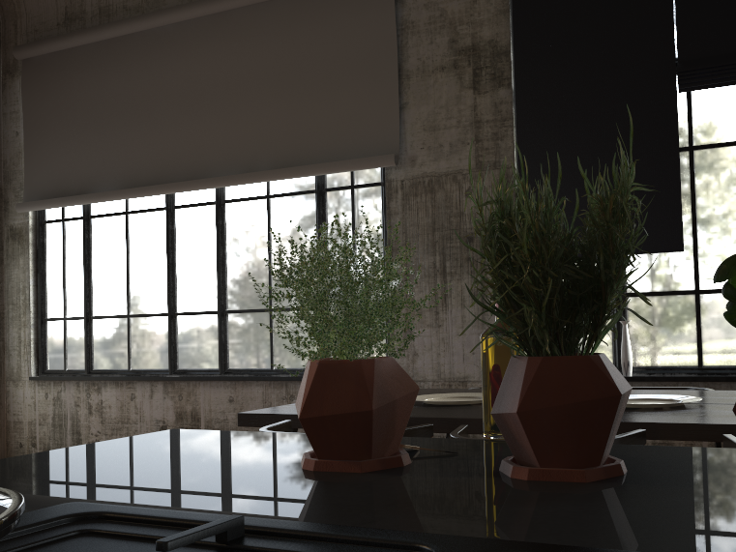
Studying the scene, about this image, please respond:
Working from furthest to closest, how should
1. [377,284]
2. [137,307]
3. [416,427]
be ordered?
[137,307], [416,427], [377,284]

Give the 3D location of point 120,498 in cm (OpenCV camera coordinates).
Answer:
(-23, 21, 80)

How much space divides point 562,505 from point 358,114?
6.79 metres

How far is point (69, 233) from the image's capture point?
9112 mm

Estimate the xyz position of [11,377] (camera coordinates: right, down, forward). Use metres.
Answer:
(-3.81, 1.09, 9.31)

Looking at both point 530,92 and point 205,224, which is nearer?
point 530,92

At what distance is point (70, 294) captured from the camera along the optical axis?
29.8 feet

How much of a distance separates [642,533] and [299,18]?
294 inches

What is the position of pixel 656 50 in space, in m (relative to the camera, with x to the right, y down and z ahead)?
(2.09, -1.64, 6.18)

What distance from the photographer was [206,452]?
1.08 metres

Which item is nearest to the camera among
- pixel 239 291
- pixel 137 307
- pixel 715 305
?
pixel 715 305

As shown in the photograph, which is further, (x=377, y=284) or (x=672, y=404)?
(x=672, y=404)

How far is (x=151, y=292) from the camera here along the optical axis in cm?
853

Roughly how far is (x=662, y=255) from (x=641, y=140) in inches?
33.6

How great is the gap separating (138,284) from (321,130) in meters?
2.57

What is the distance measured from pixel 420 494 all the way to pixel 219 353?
7475 mm

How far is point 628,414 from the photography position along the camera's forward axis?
3679 millimetres

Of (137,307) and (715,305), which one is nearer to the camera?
(715,305)

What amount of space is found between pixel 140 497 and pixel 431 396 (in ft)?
13.1

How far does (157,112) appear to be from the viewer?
840cm

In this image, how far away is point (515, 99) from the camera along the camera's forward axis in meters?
6.73

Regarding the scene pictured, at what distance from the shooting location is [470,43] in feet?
22.5

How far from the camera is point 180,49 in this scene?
826 centimetres
